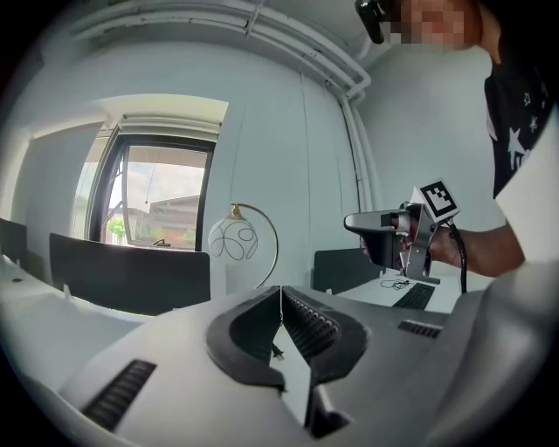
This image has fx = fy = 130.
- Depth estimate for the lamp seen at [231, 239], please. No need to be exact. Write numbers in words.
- twenty-nine centimetres
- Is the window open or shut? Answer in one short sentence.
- The window looks open, with its pane swung at an angle.
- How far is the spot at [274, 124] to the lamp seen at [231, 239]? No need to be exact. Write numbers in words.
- seventy-four centimetres
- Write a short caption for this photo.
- Gripper's view of a white-walled office
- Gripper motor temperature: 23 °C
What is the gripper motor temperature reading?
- 23 °C
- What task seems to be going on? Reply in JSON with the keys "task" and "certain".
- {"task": "a person operating a hand-held device with a square marker on it", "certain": false}
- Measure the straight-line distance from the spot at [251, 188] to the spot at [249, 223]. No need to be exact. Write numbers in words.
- twenty-nine centimetres
